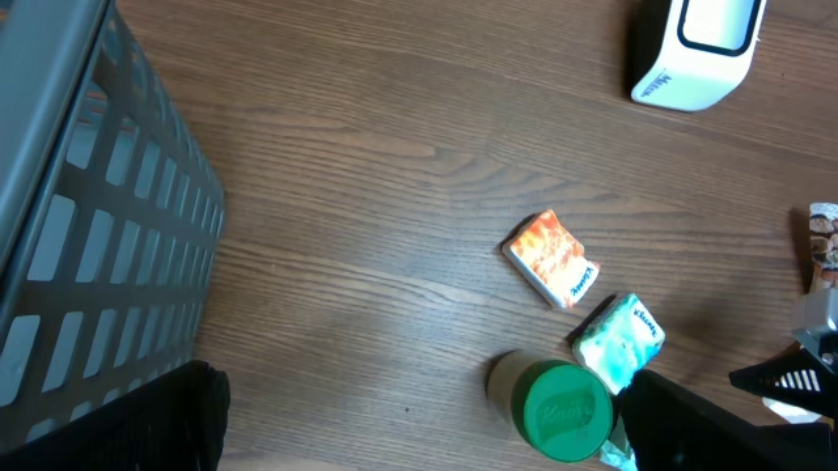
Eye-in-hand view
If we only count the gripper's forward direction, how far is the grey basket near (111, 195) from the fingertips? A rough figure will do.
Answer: About 0.08 m.
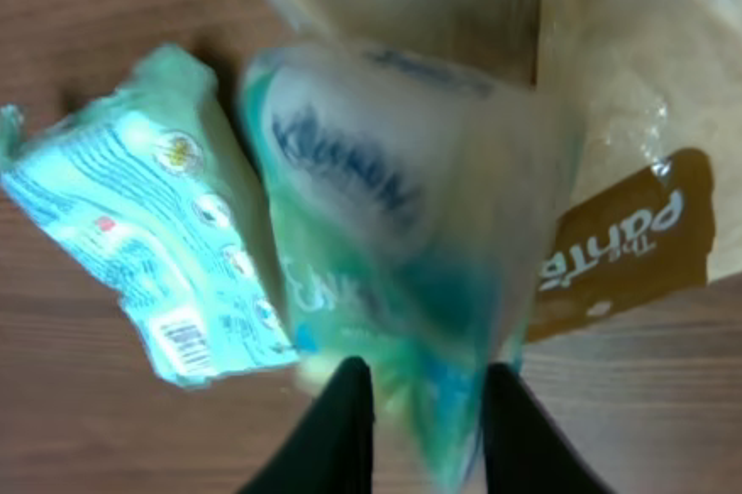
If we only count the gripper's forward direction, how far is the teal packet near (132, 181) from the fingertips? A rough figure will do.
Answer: About 0.07 m.
